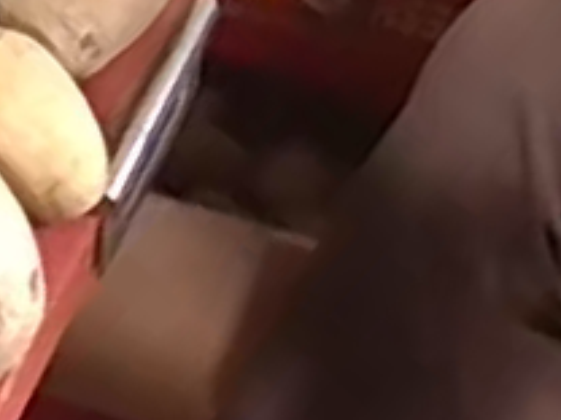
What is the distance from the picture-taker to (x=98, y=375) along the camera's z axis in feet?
2.54

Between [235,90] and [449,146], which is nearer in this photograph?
[449,146]

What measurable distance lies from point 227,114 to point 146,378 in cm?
25.1

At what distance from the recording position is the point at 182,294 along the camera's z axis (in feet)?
2.38

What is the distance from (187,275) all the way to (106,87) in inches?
7.55

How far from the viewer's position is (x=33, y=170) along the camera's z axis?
1.532 ft

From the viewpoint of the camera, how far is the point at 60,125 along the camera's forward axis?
46.9cm

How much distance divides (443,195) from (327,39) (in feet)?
1.30

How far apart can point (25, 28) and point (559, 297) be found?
0.20 m

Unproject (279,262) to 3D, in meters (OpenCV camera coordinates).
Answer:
(-0.001, 0.023, 0.706)

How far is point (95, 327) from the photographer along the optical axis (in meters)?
0.76

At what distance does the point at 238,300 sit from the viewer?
0.72 meters

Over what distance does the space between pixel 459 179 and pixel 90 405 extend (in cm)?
32.2

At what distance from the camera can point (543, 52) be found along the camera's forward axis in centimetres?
50.2

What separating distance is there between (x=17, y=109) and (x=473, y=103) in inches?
5.75

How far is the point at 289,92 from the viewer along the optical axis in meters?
0.94

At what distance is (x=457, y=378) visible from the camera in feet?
1.95

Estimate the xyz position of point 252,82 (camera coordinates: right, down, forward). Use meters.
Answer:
(-0.017, -0.077, 0.948)

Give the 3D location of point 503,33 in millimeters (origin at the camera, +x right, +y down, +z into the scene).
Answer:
(70, -56, 508)
